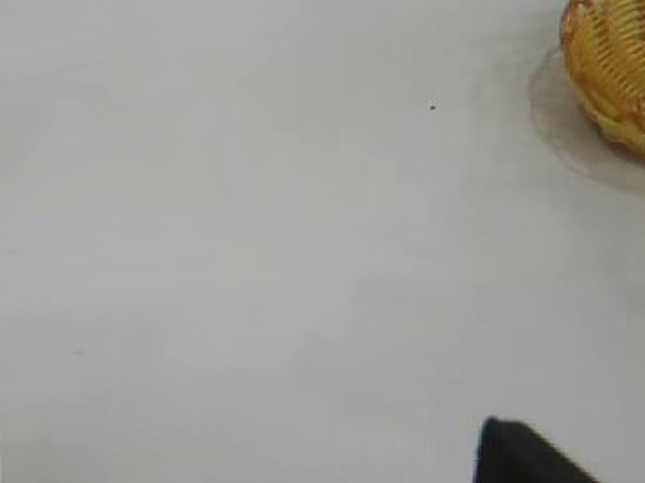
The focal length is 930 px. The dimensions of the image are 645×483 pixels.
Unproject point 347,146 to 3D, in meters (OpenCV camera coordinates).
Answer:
(0.012, -0.047, 0.460)

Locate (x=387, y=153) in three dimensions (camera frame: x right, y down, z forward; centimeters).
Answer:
(3.1, -4.3, 46.0)

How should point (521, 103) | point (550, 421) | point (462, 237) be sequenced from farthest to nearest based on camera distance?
1. point (521, 103)
2. point (462, 237)
3. point (550, 421)

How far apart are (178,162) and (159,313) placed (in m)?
0.09

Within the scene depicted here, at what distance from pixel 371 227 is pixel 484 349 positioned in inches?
3.04

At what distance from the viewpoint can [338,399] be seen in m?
0.38

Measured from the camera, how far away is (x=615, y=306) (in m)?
0.41

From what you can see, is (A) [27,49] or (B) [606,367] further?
(A) [27,49]

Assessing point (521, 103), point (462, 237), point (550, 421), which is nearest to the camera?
point (550, 421)

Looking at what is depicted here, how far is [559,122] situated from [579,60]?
3.3 cm

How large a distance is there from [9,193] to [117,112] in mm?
71

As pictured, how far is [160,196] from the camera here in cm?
43.4

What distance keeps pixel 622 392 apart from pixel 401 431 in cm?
9.3

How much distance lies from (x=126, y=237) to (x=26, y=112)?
0.321ft

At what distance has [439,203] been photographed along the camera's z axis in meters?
0.44

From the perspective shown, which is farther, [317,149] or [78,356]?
[317,149]

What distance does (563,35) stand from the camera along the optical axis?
0.46 m

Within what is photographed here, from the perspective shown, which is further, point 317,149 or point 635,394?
point 317,149

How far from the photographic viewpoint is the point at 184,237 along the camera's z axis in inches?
16.56

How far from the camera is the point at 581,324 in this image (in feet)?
1.34

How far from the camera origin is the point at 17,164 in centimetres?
44.1

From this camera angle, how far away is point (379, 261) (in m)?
0.42

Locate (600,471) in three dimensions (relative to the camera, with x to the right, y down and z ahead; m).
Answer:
(0.107, 0.089, 0.368)
